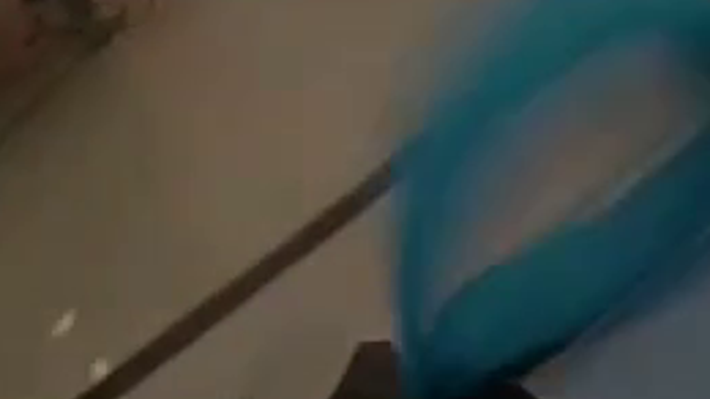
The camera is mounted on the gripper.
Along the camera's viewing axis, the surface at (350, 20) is 227.6 centimetres out.
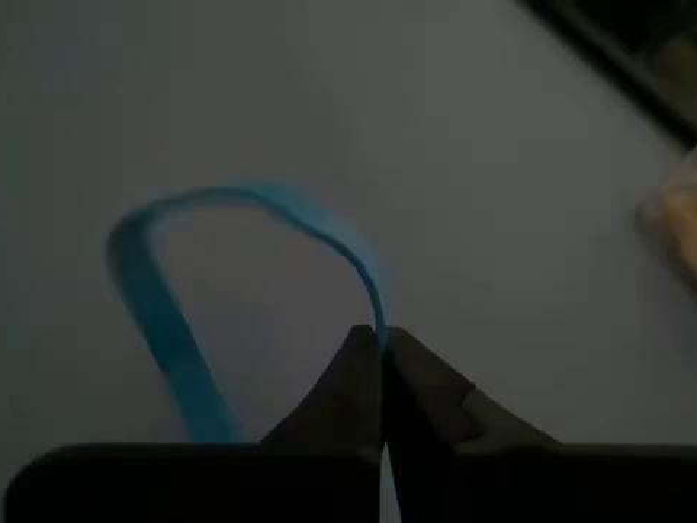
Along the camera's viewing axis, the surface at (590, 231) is 32.2 centimetres out.
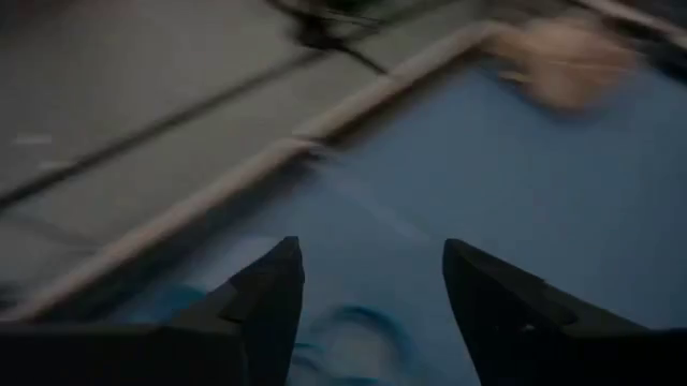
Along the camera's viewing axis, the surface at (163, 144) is 139.4 centimetres out.
